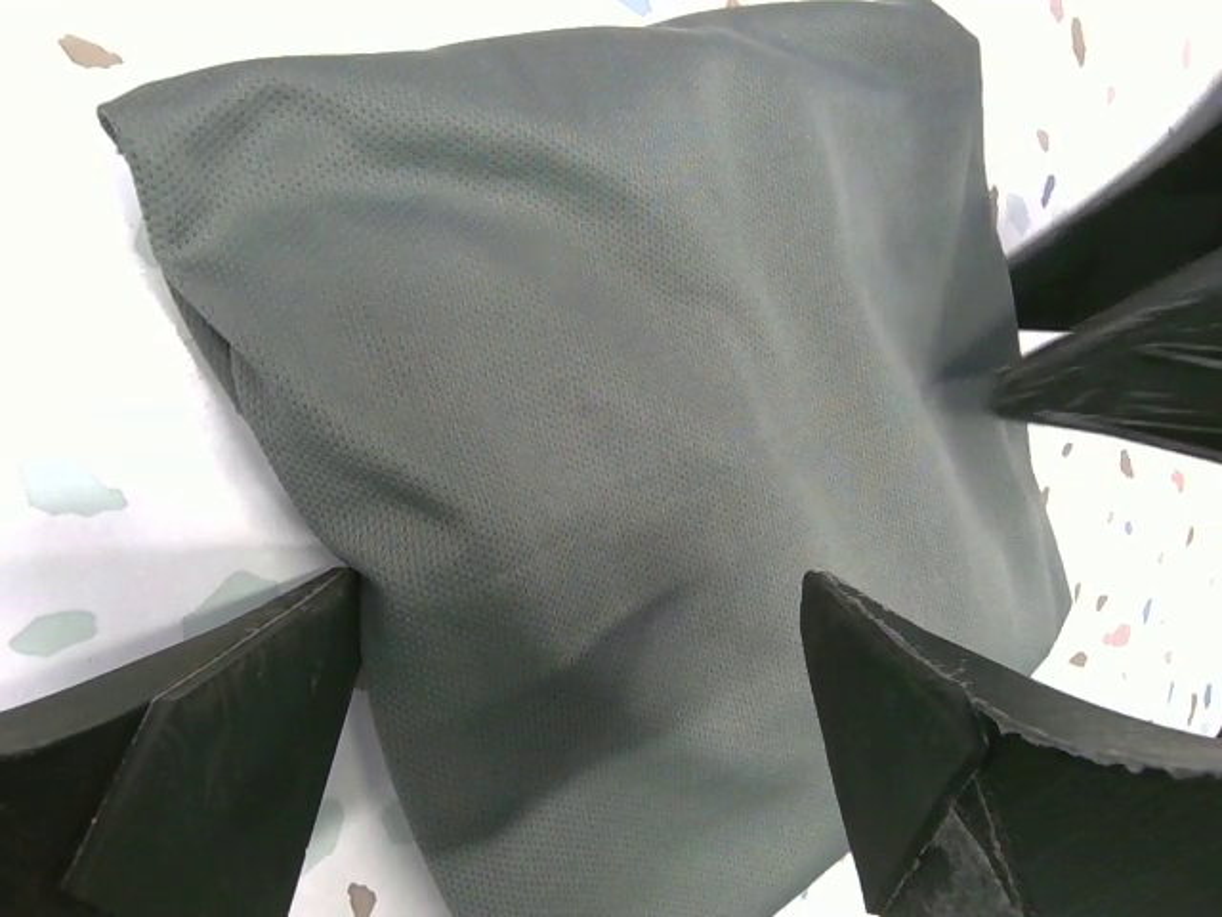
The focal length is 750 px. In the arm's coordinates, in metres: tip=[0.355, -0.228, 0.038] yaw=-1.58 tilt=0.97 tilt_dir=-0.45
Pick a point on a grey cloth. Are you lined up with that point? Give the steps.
Grey cloth: at (604, 329)
Going straight down, the gripper lands at: (565, 582)
Gap right in the image ≈ 0.009 m
Gap up in the image ≈ 0.054 m
Image right, in the arm's axes = (cos(yaw), sin(yaw)) = (cos(-1.58), sin(-1.58)) = (-0.009, -1.000)
Image up, in the arm's axes = (-sin(yaw), cos(yaw)) = (1.000, -0.009)
Move = gap right · image right + gap up · image up = 0.009 · (-0.009, -1.000) + 0.054 · (1.000, -0.009) = (0.054, -0.009) m
Target = tip + move = (0.355, -0.228) + (0.054, -0.009) = (0.409, -0.237) m
Length of the move = √(0.054² + (-0.009)²) = 0.055 m
Lined up (within 0.02 m)? 0.055 ≥ 0.02, so no
